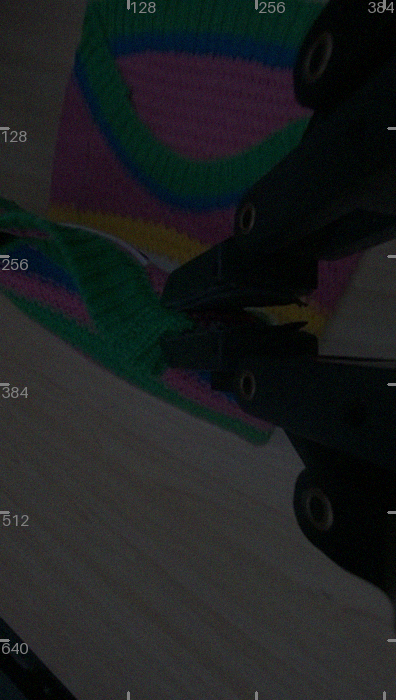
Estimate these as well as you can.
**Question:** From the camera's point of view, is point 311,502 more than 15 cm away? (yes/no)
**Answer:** no

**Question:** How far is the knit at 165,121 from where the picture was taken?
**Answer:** roughly 16.7 cm

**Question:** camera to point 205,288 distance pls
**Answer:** roughly 8.4 cm

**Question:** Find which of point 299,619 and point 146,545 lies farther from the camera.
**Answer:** point 146,545

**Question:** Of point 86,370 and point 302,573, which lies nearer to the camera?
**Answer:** point 302,573

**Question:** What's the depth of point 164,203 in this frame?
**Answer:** roughly 17.3 cm

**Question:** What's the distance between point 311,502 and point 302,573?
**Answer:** roughly 15.1 cm

